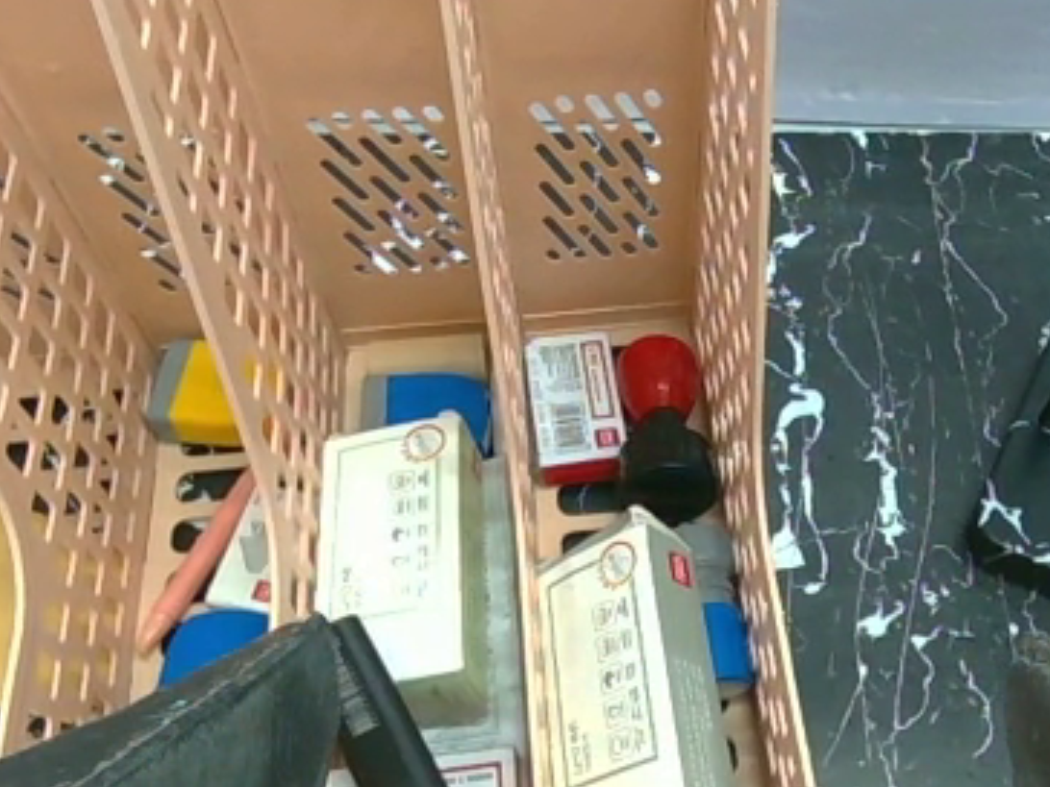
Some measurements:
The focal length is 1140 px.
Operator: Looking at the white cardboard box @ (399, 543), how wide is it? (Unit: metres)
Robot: 0.060 m or so.
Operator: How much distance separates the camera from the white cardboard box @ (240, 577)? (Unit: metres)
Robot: Approximately 0.439 m.
